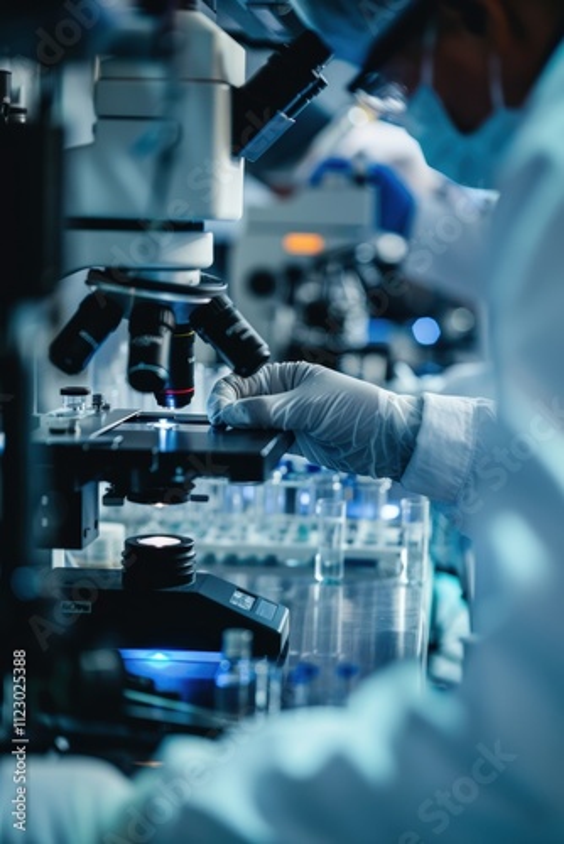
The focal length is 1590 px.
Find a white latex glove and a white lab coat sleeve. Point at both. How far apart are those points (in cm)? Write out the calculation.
White latex glove: pixel (325, 416), depth: about 132.7 cm
White lab coat sleeve: pixel (451, 453), depth: about 130.7 cm
Gap across the image: about 10.8 cm
Depth gap = 132.7 - 130.7 = 2.0 cm
Distance = sqrt(gap across the image^2 + depth gap^2) = sqrt(10.8^2 + 2.0^2) = 11.0 cm
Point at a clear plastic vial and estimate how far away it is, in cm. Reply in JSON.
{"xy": [235, 676], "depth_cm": 116.9}
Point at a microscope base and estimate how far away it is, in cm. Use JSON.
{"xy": [164, 613], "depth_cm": 122.6}
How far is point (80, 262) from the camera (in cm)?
115.1
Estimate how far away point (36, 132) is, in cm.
104.1
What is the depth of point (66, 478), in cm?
116.6
